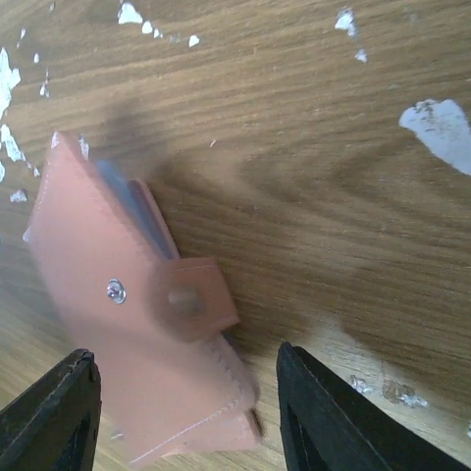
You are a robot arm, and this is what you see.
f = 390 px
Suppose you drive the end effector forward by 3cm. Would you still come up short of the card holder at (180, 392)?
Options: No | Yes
No
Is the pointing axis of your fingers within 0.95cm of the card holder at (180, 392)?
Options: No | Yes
No
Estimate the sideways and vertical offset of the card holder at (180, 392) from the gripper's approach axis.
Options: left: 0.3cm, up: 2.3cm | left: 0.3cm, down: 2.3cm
left: 0.3cm, down: 2.3cm
